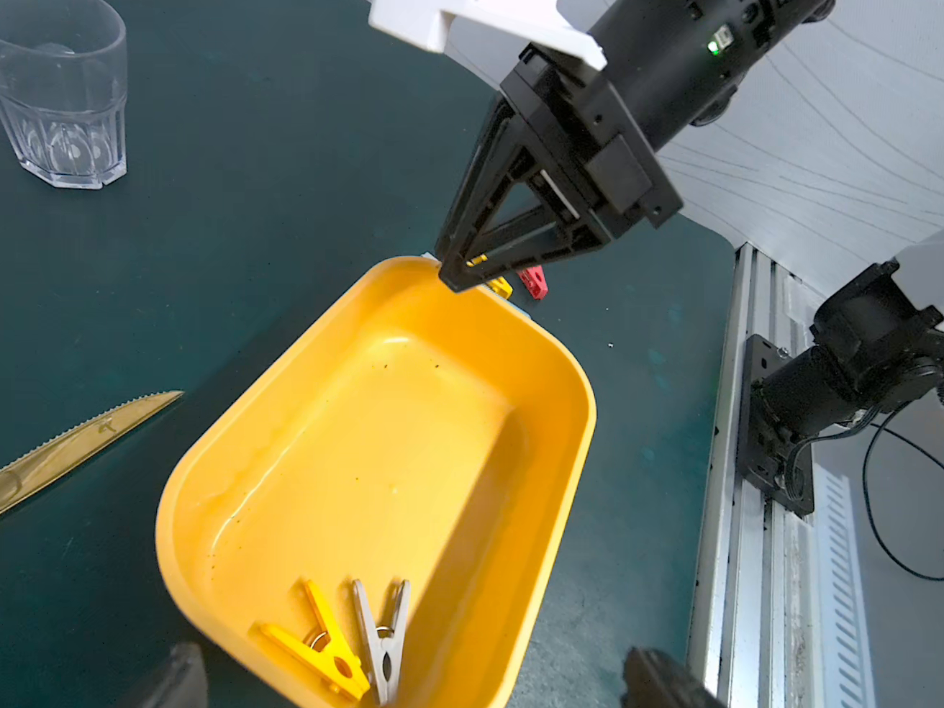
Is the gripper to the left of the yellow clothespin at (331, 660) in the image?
no
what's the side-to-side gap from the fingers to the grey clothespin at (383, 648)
left: 2.0 centimetres
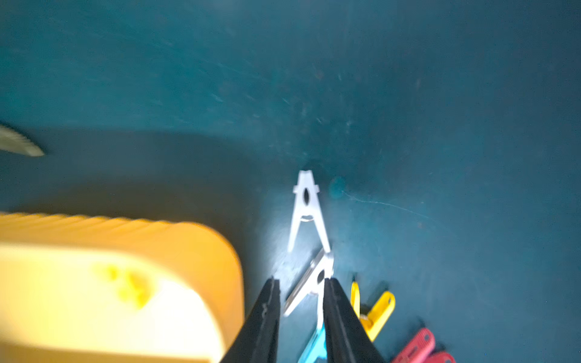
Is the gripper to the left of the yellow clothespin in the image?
yes
